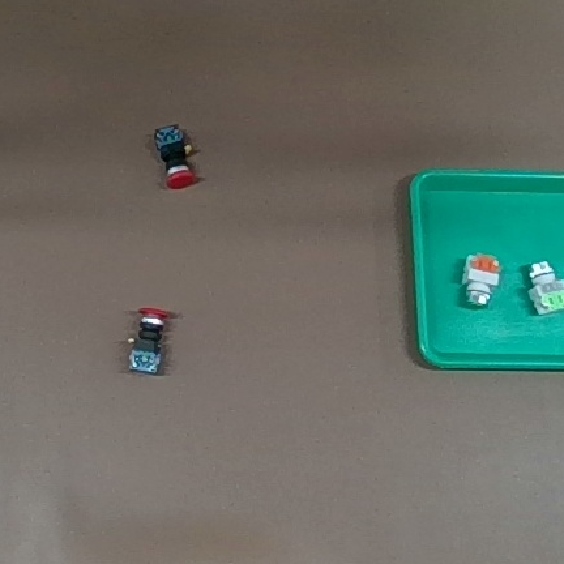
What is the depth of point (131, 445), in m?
1.019
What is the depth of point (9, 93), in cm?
118.8
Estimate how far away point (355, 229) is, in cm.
110.3
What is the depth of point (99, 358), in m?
1.057
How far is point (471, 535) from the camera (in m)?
0.975
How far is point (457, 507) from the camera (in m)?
0.988
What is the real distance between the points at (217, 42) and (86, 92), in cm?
19.8
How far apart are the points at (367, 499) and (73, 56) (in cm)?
69.4
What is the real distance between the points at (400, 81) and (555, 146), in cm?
22.2
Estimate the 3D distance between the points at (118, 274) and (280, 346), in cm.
22.3
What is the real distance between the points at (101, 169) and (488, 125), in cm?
52.6
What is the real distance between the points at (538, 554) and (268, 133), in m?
0.598
